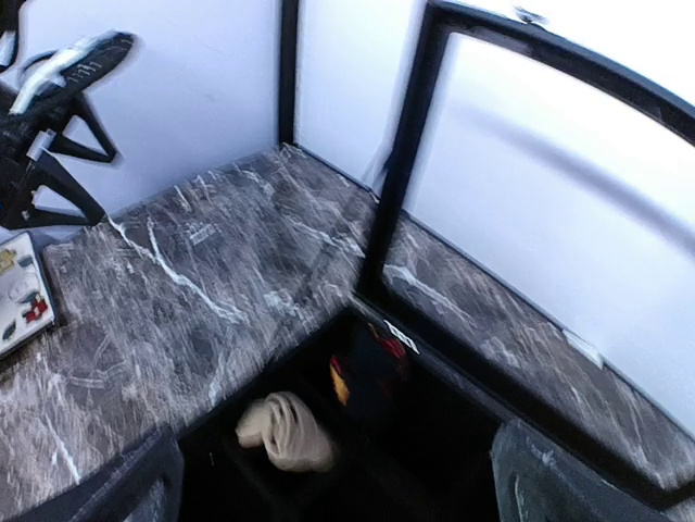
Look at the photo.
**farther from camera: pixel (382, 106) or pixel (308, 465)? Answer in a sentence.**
It's pixel (382, 106).

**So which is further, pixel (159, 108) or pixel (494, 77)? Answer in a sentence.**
Pixel (159, 108) sits farther back.

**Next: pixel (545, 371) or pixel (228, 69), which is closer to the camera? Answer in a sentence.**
Pixel (545, 371) is nearer.

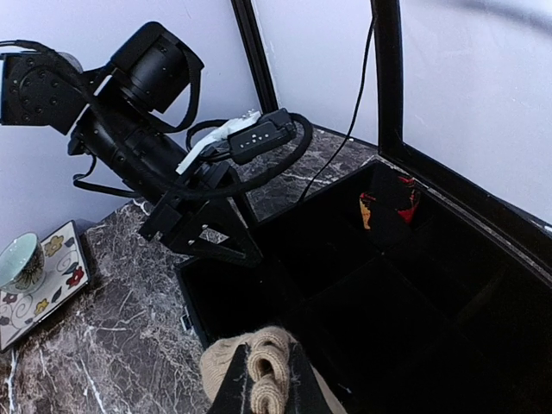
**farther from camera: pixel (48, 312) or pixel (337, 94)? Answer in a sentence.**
It's pixel (337, 94).

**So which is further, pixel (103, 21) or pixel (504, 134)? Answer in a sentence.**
Pixel (103, 21) sits farther back.

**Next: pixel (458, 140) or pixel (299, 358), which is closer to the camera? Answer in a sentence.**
Pixel (299, 358) is nearer.

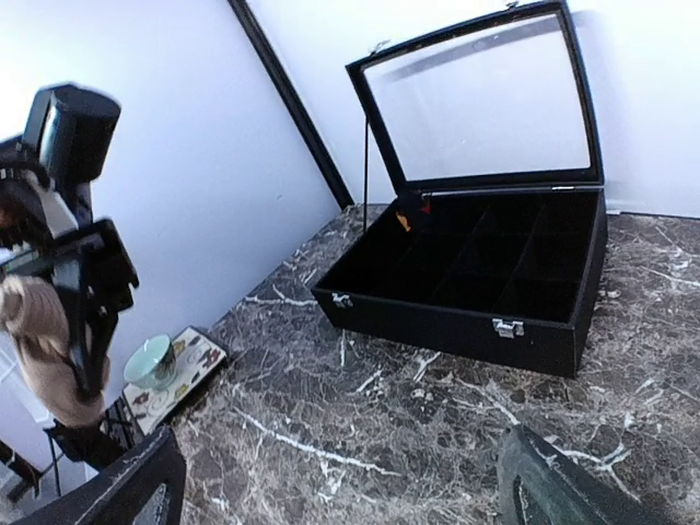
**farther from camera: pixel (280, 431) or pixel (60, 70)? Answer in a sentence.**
It's pixel (60, 70).

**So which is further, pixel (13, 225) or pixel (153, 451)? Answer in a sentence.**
Pixel (13, 225) sits farther back.

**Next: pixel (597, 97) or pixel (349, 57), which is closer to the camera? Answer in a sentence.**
Pixel (597, 97) is nearer.

